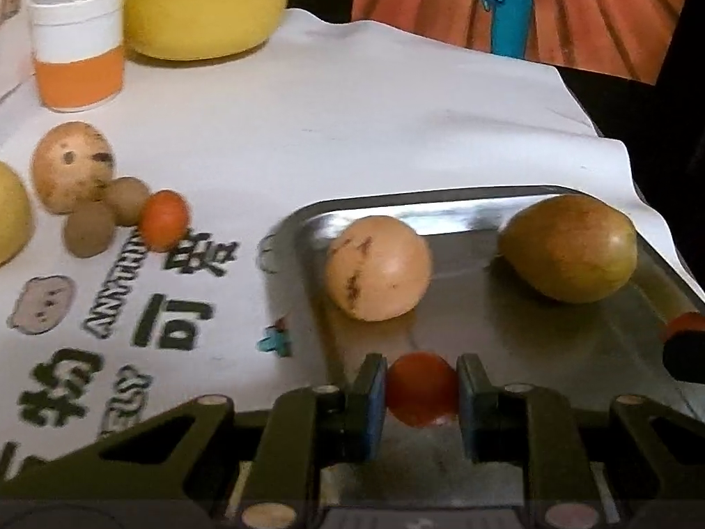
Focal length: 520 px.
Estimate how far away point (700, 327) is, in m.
0.17
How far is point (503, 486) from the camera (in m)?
0.17
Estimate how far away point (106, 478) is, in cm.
6.1
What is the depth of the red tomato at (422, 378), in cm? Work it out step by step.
Actual size: about 2.2 cm
Edges: (422, 352), (422, 426)
Size in pixels = 426 - 352 = 74 px
Depth = focal length * actual size / size in pixels = 520 * 2.2 / 74 = 15.5 cm
